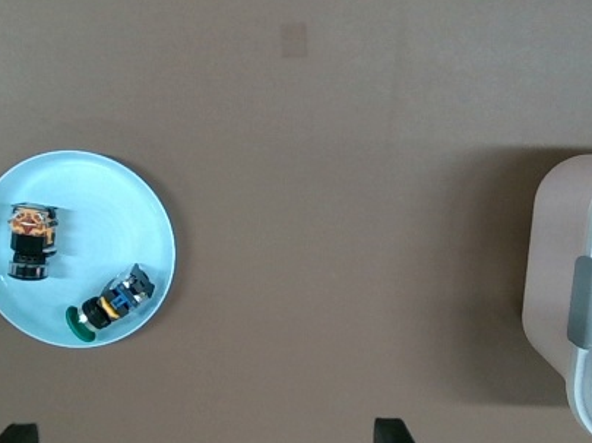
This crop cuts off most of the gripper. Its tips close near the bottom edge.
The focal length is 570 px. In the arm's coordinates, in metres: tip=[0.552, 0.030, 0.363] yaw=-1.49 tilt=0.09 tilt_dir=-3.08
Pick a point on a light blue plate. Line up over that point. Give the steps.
Light blue plate: pixel (113, 227)
Spot straight below the gripper: (235, 215)
Gap right in the image: about -0.114 m
Gap up in the image: about -0.009 m
Image right, in the arm's axes = (cos(yaw), sin(yaw)) = (cos(-1.49), sin(-1.49)) = (0.081, -0.997)
Image up, in the arm's axes = (-sin(yaw), cos(yaw)) = (0.997, 0.081)
Move = gap right * image right + gap up * image up = -0.114 * (0.081, -0.997) + (-0.009) * (0.997, 0.081) = (-0.018, 0.113) m
Goal = tip + move = (0.552, 0.030) + (-0.018, 0.113) = (0.534, 0.143) m
Distance to move = sqrt((-0.018)^2 + 0.113^2) = 0.114 m
Lined up to begin with (within 0.02 m)? 0.114 >= 0.02, so no
